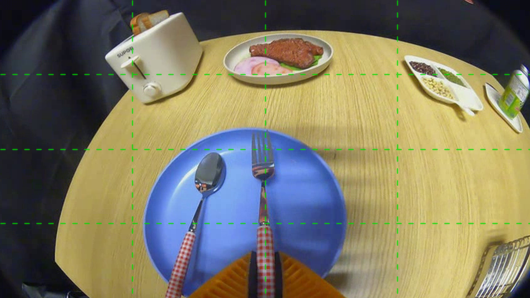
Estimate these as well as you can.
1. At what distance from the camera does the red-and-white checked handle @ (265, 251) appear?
The red-and-white checked handle @ (265, 251) is at a depth of 12.4 cm.
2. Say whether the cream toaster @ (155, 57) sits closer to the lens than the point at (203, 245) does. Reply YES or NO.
NO
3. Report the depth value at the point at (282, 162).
From where the picture was taken, the point at (282, 162) is about 21.9 cm away.
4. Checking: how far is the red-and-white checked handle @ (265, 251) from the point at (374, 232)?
Straight-line distance, the red-and-white checked handle @ (265, 251) to the point at (374, 232): 11.4 cm.
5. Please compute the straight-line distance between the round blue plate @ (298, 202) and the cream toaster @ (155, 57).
The round blue plate @ (298, 202) and the cream toaster @ (155, 57) sit about 34.3 cm from each other.
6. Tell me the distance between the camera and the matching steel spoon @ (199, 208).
Along the camera's viewing axis, the matching steel spoon @ (199, 208) is 19.4 cm out.
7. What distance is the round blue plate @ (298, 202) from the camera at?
Looking through the camera, the round blue plate @ (298, 202) is about 19.0 cm away.
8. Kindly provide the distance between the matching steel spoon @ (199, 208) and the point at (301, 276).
Going straight from the matching steel spoon @ (199, 208) to the point at (301, 276) covers 13.4 cm.
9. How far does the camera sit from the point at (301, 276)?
Measured from the camera, the point at (301, 276) is 9.5 cm away.
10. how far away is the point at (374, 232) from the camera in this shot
The z-distance from the camera to the point at (374, 232) is 16.2 cm.
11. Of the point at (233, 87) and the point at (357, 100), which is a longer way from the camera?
Of the point at (233, 87) and the point at (357, 100), the one farther from the camera is the point at (233, 87).
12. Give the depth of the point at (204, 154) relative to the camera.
Looking through the camera, the point at (204, 154) is about 23.5 cm away.
